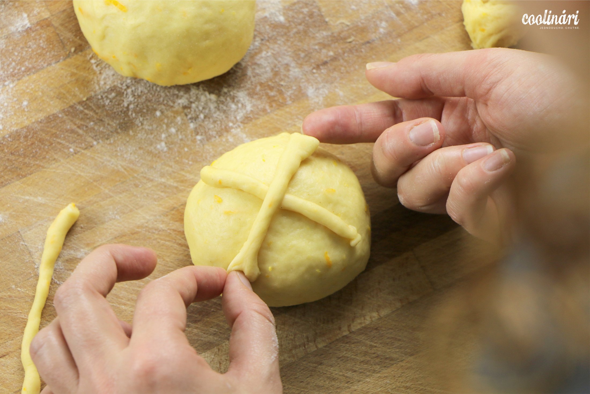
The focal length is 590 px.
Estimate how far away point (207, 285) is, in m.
0.30
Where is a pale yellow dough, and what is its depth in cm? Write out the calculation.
Location: (280, 220)
Edge pixels: (193, 190), (369, 250)
Size in pixels = √((369 - 193)² + (250 - 190)²) = 186 px
Real size ≈ 10.1 cm
Depth = focal length · real size / size in pixels = 590 · 10.1 / 186 = 32.0 cm
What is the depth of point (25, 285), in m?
0.36
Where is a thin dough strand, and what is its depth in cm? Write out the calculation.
Location: (287, 201)
Edge pixels: (203, 167), (360, 235)
Size in pixels = √((360 - 203)² + (235 - 167)²) = 171 px
Real size ≈ 9.0 cm
Depth = focal length · real size / size in pixels = 590 · 9.0 / 171 = 31.1 cm
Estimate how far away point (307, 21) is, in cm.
40.3
